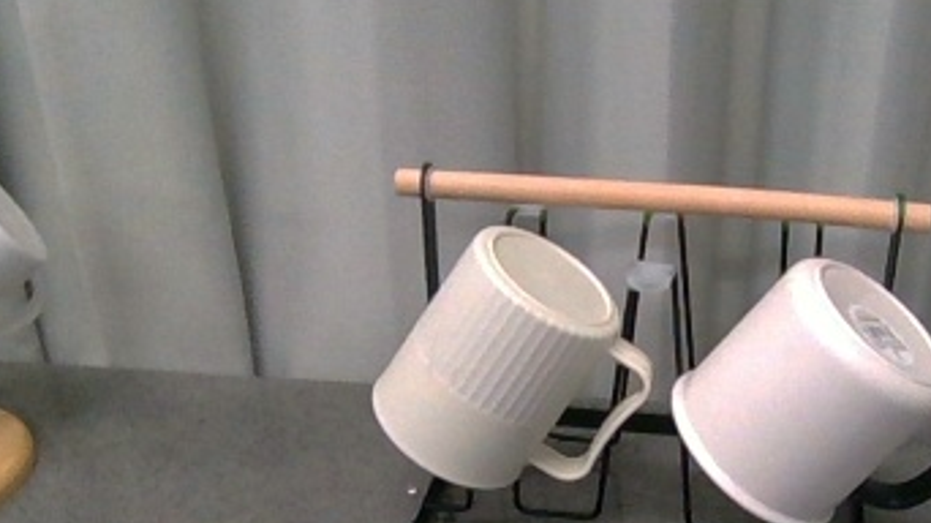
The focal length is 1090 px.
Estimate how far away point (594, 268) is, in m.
0.570
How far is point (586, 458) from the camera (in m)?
0.519
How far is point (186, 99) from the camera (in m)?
0.608
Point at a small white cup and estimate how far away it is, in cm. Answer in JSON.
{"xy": [823, 379], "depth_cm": 43.7}
